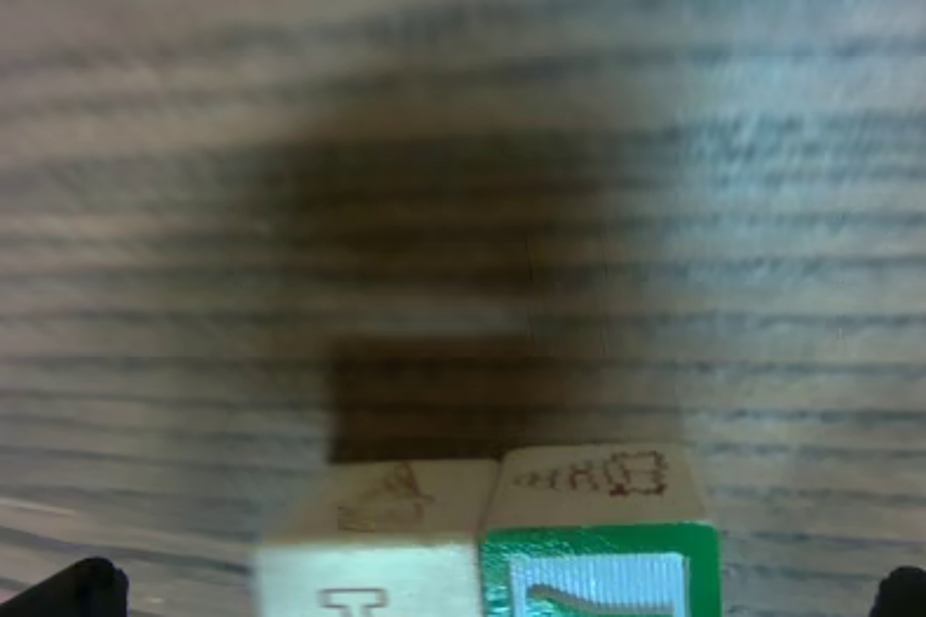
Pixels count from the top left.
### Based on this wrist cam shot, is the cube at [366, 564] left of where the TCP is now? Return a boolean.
true

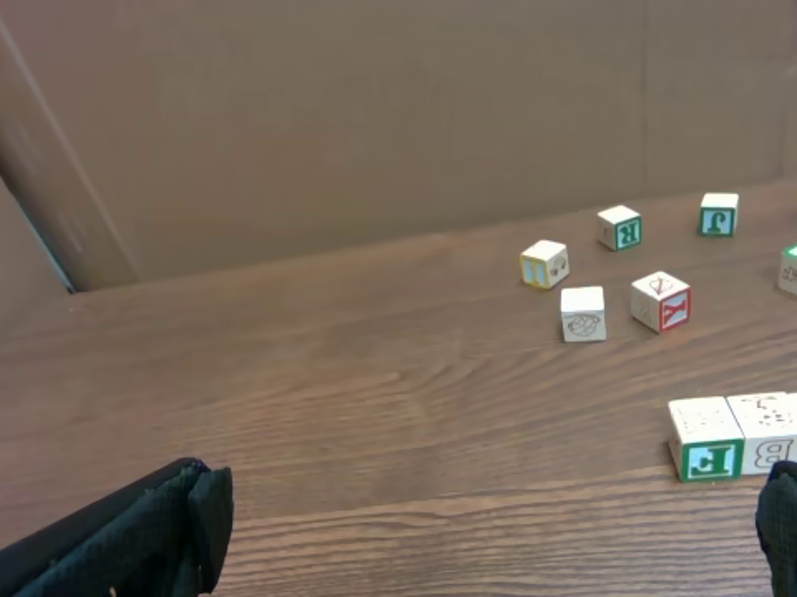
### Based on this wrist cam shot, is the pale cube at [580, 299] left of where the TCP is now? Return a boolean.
false

